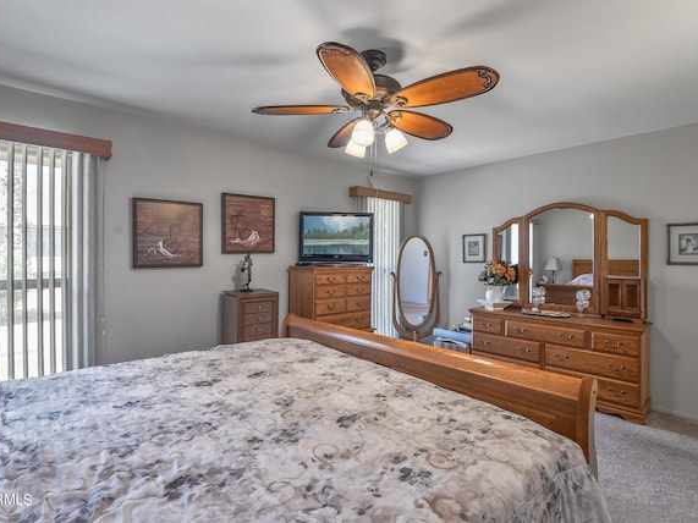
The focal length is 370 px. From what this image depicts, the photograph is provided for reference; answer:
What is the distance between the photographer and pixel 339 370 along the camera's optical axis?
1.86m

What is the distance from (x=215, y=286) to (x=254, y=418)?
2.37 meters

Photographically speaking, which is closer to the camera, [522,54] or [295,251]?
[522,54]

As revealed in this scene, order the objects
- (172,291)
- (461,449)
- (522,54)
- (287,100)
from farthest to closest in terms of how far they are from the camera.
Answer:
(172,291)
(287,100)
(522,54)
(461,449)

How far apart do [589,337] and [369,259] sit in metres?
2.20

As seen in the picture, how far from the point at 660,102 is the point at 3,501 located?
389 centimetres

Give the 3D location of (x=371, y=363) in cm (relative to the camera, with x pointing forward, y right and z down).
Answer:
(199, 12, 55)

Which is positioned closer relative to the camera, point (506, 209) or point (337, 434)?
point (337, 434)

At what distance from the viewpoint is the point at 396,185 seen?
16.5ft

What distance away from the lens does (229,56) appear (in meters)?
2.04

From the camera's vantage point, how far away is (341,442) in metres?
1.15

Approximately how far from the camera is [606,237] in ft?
11.6

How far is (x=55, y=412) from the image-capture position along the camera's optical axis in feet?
4.32

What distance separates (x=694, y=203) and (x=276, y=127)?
3.54 meters

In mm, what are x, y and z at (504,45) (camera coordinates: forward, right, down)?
(1938, 799, -1113)

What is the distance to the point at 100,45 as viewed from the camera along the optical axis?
6.28ft

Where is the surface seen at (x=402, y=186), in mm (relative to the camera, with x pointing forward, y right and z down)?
(5089, 730, -1027)

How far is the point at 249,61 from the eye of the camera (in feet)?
6.85

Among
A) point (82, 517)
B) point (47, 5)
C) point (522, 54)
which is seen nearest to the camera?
point (82, 517)

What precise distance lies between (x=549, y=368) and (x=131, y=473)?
3.47 metres

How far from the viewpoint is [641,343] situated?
302 centimetres

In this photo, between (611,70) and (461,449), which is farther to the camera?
(611,70)

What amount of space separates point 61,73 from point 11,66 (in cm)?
25
